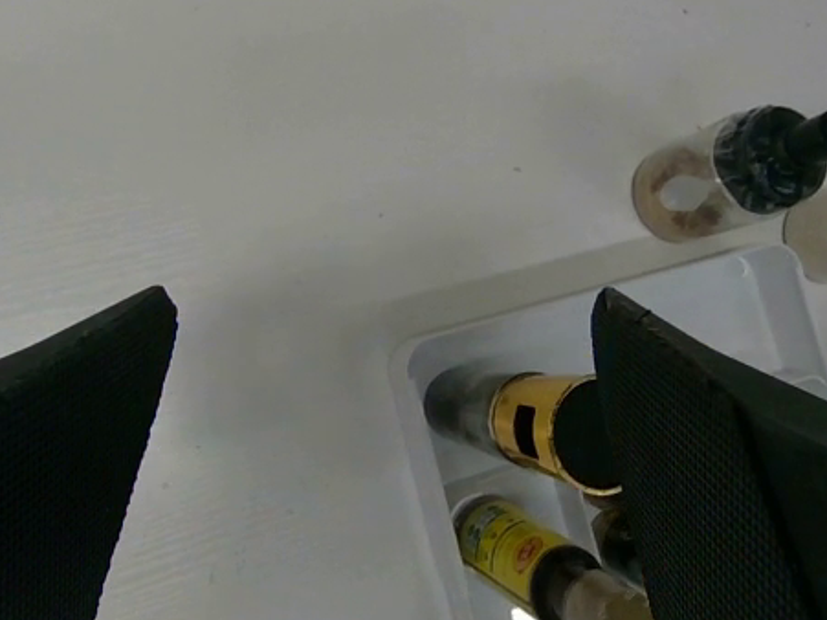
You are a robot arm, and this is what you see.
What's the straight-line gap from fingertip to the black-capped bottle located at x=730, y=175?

30.9 cm

